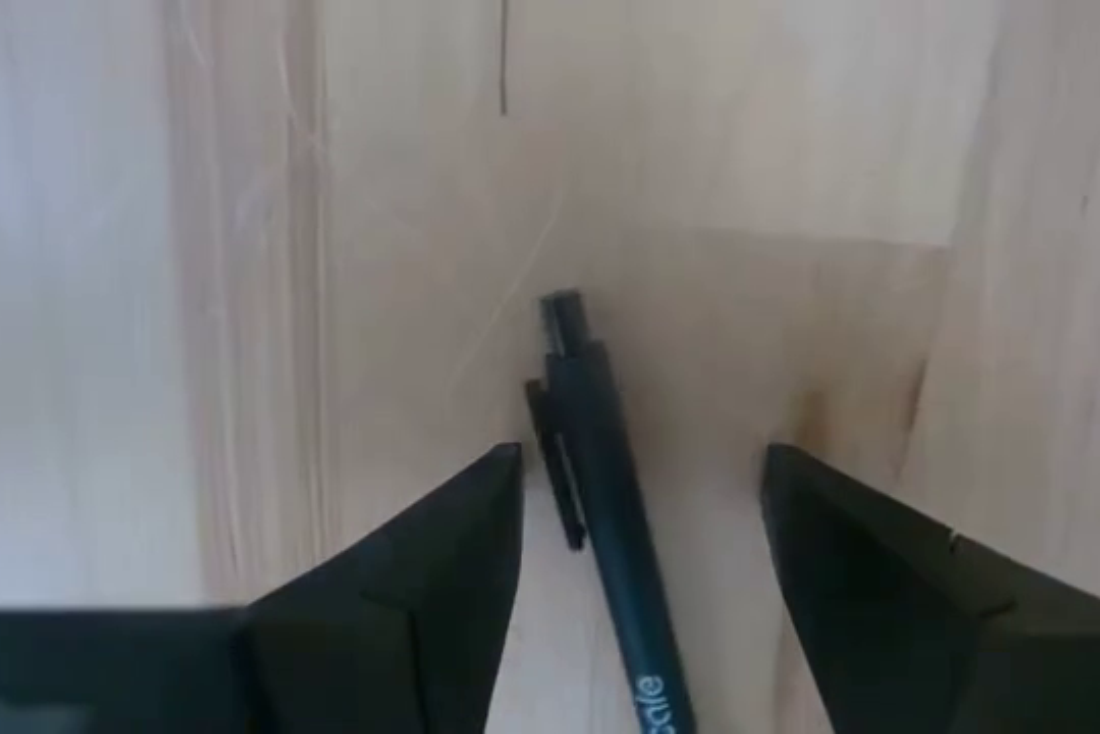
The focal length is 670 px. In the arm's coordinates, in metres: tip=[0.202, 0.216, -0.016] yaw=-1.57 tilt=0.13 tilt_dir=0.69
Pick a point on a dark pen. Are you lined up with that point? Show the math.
Dark pen: at (608, 531)
Spot straight below the gripper: (650, 480)
Offset right in the picture ≈ -0.007 m
Offset up in the picture ≈ -0.005 m
Picture right, in the arm's axes = (cos(yaw), sin(yaw)) = (cos(-1.57), sin(-1.57)) = (0.001, -1.000)
Picture up, in the arm's axes = (-sin(yaw), cos(yaw)) = (1.000, 0.001)
Move = offset right × picture right + offset up × picture up = -0.007 × (0.001, -1.000) + (-0.005) × (1.000, 0.001) = (-0.005, 0.007) m
Goal = tip + move = (0.202, 0.216) + (-0.005, 0.007) = (0.197, 0.223) m
Length of the move = √((-0.005)² + 0.007²) = 0.009 m
Lined up (within 0.02 m)? 0.009 < 0.02, so yes
